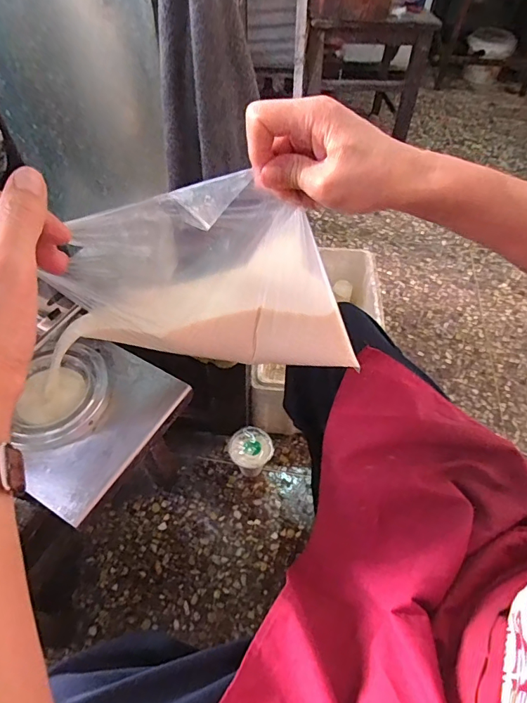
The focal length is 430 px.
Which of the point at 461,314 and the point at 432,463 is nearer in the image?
the point at 432,463

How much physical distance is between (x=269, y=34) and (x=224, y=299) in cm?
190.1

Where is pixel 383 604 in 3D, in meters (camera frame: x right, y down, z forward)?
(0.112, 0.237, 0.400)

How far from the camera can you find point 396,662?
0.39 meters

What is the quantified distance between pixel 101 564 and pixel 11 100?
79.8 cm

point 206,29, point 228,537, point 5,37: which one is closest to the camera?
point 206,29

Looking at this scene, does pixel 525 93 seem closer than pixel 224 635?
No

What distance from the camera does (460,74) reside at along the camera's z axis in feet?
6.91

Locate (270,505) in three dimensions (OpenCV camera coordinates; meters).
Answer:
(0.014, 0.335, 0.932)

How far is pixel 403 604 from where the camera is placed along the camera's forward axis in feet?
1.27

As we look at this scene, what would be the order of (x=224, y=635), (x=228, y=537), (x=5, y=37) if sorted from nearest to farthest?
1. (x=5, y=37)
2. (x=224, y=635)
3. (x=228, y=537)

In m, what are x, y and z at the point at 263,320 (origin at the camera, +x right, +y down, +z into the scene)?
(0.000, -0.030, 0.421)

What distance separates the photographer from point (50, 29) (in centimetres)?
43.9

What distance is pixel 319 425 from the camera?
61.2 centimetres

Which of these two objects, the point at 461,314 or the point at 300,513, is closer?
the point at 300,513

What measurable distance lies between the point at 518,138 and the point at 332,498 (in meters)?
2.03

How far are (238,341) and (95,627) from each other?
68.8cm

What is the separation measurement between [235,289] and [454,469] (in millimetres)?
324

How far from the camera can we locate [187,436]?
1030 millimetres

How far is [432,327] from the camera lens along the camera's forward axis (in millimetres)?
1241

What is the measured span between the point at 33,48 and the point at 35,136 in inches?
3.81

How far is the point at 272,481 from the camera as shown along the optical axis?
3.170 ft

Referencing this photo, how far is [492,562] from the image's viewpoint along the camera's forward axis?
17.15 inches
